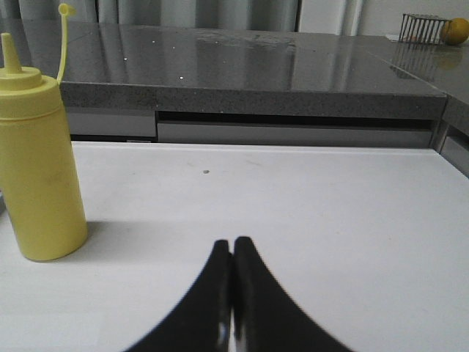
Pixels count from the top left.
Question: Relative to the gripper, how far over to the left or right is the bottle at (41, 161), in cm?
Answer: Left 16.2 cm.

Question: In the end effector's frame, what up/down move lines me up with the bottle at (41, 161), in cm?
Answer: Down 3.0 cm.

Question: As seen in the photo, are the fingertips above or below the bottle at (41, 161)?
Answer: Below.

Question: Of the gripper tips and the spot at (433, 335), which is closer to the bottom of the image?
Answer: The spot at (433, 335).

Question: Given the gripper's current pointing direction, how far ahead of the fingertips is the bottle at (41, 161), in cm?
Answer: 18.4 cm.

